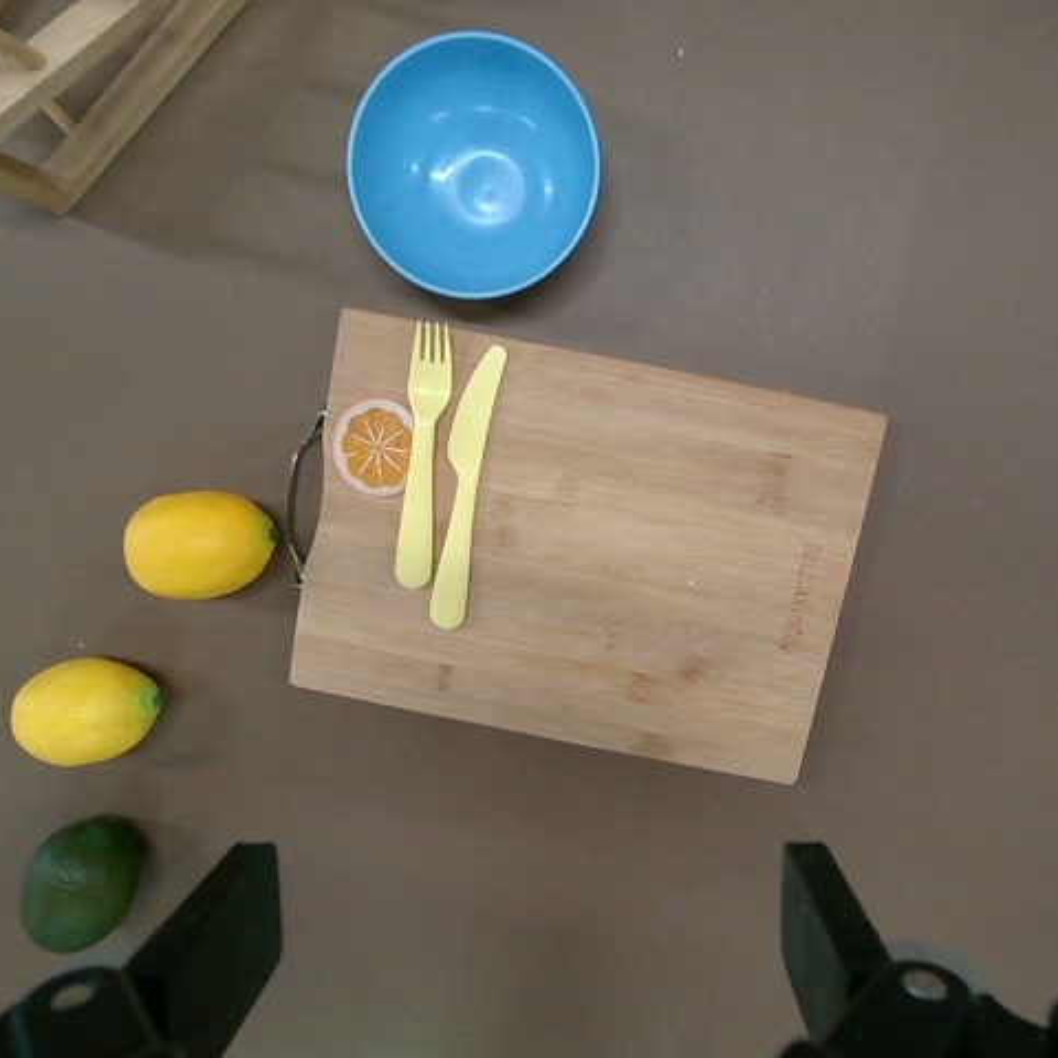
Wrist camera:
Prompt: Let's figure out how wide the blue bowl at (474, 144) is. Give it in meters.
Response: Approx. 0.135 meters.

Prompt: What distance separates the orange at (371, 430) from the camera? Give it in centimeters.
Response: Approx. 50.7 centimeters.

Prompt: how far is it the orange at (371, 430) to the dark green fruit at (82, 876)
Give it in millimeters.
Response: Approx. 324 millimeters.

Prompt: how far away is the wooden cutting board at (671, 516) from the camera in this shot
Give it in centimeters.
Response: Approx. 51.5 centimeters.

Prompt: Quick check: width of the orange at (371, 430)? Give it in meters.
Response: Approx. 0.046 meters.

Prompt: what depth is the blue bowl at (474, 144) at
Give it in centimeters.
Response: Approx. 48.4 centimeters.

